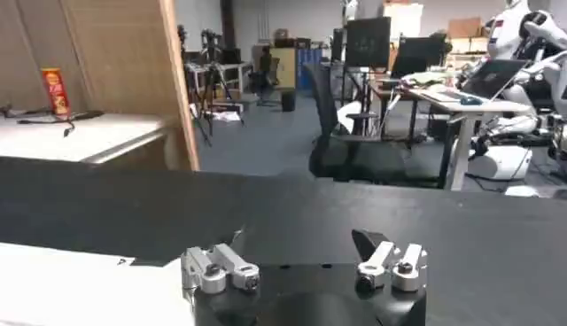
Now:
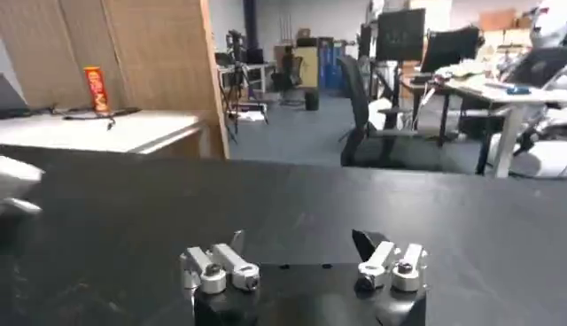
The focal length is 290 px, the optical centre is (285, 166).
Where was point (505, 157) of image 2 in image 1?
[461, 162]
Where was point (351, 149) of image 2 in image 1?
[318, 154]
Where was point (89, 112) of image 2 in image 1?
[46, 116]
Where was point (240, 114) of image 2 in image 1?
[215, 115]
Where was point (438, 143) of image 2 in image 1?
[407, 145]
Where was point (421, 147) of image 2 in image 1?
[385, 152]
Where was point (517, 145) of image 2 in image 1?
[472, 151]
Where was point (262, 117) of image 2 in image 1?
[238, 118]
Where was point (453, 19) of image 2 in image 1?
[423, 26]
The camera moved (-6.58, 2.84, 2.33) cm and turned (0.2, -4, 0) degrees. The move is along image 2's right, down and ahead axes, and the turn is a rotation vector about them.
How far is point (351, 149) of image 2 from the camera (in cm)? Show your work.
Same point in image 1: (318, 154)
Lens distortion: small
Corrected for the turn = (318, 154) rotated by (-0.2, 4, 0) degrees = (339, 155)
Shift in x = 339 − 351 = -12 px
Pixels from centre = 339 − 285 = 54 px
Depth = (focal length × move right − pixels from centre × move ahead) / shift = (290 × (-6.58) − 54 × 2.33) / (-12) = (-1908.2 − 125.82) / (-12) = -2034.02 / (-12) = 169.5 cm
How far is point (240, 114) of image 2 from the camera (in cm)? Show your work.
Same point in image 1: (215, 115)
Lens distortion: small
Corrected for the turn = (215, 115) rotated by (-0.2, 4, 0) degrees = (236, 117)
Shift in x = 236 − 240 = -4 px, too small to triangulate
Depth ≈ 481.6 cm
